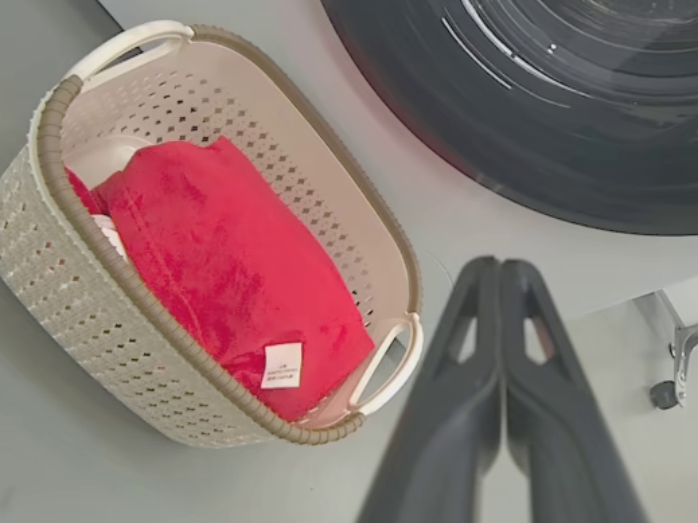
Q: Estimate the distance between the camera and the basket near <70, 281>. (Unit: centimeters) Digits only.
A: 39.7
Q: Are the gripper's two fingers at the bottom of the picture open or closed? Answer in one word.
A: closed
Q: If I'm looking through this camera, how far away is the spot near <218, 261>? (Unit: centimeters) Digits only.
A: 43.3
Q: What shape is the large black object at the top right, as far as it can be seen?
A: round, like a disc
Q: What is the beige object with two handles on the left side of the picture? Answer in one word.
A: basket
